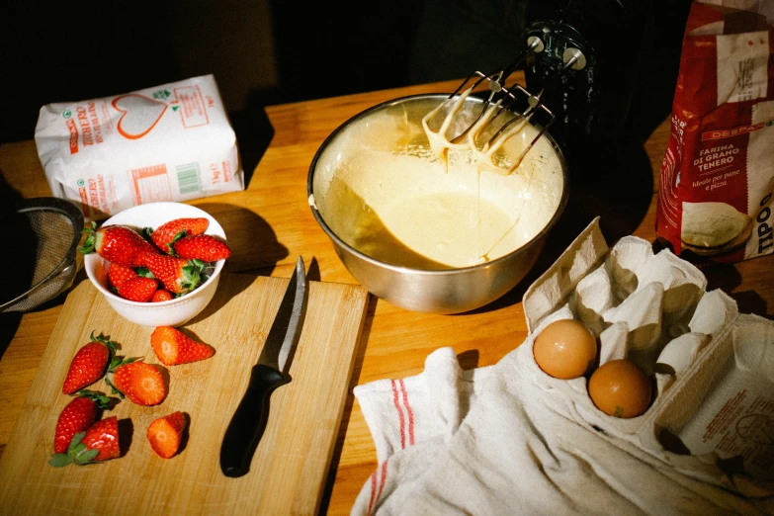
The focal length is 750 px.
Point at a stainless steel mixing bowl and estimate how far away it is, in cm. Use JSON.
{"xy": [419, 280], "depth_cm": 57.3}
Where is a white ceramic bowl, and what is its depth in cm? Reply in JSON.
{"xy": [159, 308], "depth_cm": 61.7}
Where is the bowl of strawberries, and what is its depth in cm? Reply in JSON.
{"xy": [155, 261], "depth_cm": 64.0}
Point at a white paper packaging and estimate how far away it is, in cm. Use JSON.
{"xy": [139, 148], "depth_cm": 72.6}
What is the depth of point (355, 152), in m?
0.711
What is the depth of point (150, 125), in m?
0.737
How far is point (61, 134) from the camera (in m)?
0.735
